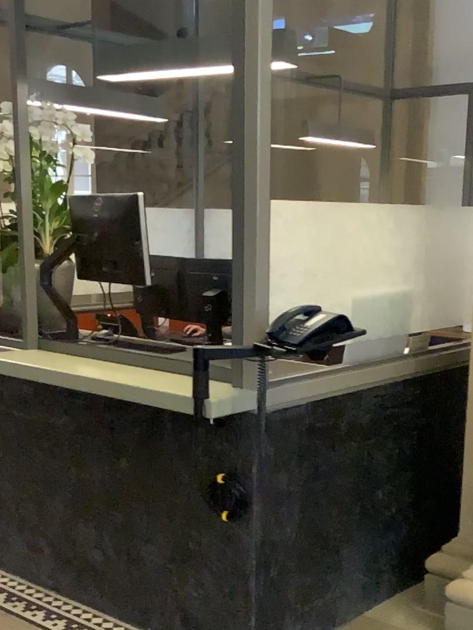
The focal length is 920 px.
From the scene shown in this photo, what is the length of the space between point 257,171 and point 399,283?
3.13 feet

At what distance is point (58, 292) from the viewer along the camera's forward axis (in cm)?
424

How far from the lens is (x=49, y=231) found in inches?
168

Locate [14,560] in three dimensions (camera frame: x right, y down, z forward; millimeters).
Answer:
(-942, 1043, 3889)

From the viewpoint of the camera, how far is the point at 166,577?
10.7 feet

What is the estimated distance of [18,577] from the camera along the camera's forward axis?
383 centimetres

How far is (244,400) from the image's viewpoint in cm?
289

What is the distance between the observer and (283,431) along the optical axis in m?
3.08

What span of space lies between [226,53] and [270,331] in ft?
3.72

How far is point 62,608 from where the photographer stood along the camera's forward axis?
353 cm

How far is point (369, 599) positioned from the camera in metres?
3.53

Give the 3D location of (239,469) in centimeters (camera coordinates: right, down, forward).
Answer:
(1, 50, 298)

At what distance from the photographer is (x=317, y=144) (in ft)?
12.2

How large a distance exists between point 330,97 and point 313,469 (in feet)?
4.91

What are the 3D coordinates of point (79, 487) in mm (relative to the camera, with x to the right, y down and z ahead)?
(-609, 668, 3571)

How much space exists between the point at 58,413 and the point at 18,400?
0.86 ft
